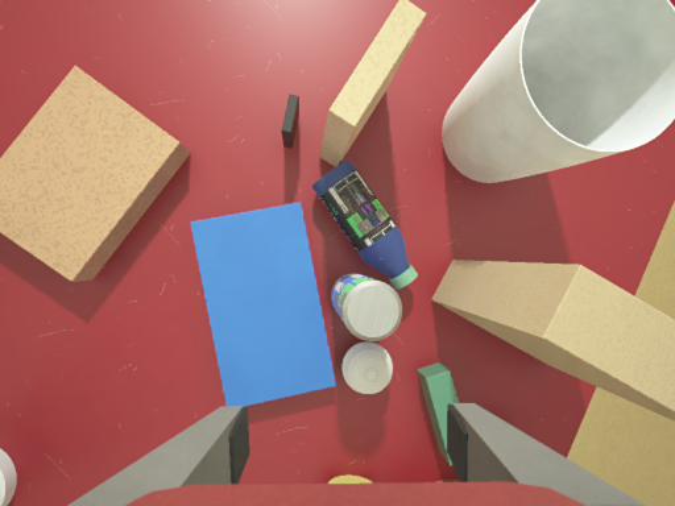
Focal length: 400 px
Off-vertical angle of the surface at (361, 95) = 90°
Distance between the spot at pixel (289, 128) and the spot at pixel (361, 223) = 12.3 centimetres
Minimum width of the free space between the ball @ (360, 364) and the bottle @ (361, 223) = 6.5 centimetres
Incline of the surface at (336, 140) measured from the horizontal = 90°
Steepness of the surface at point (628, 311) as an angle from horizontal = 0°
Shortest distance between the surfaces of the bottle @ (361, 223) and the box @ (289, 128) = 5.3 centimetres
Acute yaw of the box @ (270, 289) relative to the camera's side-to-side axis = 79°
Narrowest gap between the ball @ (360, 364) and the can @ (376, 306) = 2.4 centimetres
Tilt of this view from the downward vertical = 5°
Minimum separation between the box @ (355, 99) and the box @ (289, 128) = 3.3 centimetres
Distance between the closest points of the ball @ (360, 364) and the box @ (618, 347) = 8.2 centimetres
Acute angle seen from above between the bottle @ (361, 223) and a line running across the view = 54°
